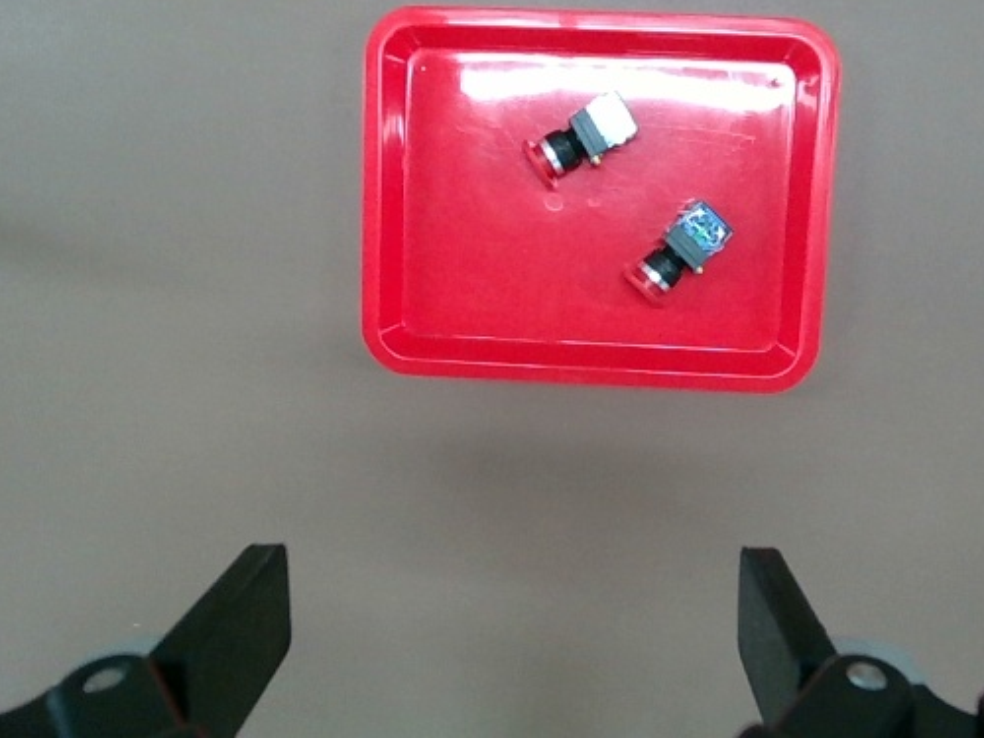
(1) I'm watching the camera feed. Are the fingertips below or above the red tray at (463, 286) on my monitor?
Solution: Below
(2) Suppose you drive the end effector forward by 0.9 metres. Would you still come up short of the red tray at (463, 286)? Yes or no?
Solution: No
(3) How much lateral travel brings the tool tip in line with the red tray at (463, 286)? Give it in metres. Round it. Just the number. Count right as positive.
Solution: -0.07
